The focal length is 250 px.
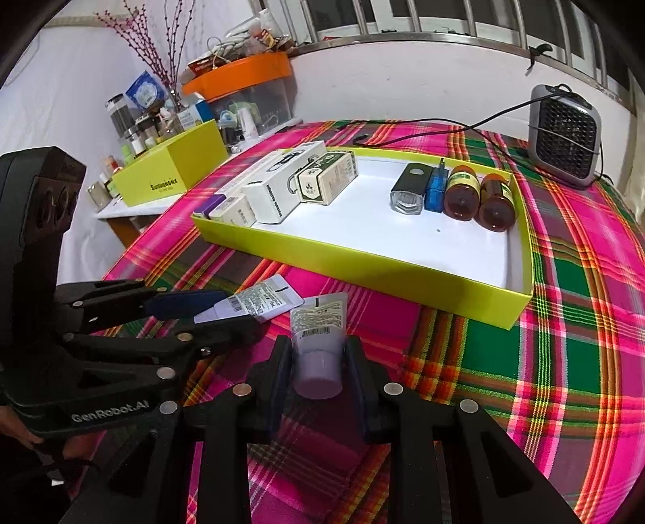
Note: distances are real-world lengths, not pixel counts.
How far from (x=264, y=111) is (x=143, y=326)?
0.587m

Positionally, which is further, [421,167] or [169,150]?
[169,150]

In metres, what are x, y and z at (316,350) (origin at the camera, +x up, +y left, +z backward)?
(-0.032, 0.002, -0.106)

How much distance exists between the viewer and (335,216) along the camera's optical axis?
0.707 feet

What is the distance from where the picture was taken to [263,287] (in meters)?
0.168

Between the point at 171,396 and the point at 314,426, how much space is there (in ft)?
0.234

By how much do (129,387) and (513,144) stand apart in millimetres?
534

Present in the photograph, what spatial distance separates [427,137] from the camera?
1.091 feet

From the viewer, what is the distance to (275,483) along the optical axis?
3.55 inches

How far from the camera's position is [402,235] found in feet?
0.599

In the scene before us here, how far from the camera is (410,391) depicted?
7.5 cm

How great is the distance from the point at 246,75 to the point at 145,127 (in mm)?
561

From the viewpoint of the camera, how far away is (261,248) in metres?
0.190

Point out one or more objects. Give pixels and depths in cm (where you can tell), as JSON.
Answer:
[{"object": "small flashlight", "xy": [409, 194], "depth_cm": 18.1}, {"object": "plaid tablecloth", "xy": [564, 363]}, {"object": "lavender tube", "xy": [319, 343], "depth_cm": 10.9}, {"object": "yellow box", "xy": [173, 169], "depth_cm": 35.0}, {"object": "grey heater", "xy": [564, 137]}, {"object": "yellow tray", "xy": [403, 278], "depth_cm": 13.3}]

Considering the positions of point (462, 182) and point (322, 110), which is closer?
point (462, 182)

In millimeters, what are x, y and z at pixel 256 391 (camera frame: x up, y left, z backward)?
(-40, 22, -78)

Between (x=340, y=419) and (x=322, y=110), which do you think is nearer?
(x=340, y=419)

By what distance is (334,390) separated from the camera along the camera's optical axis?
0.100m
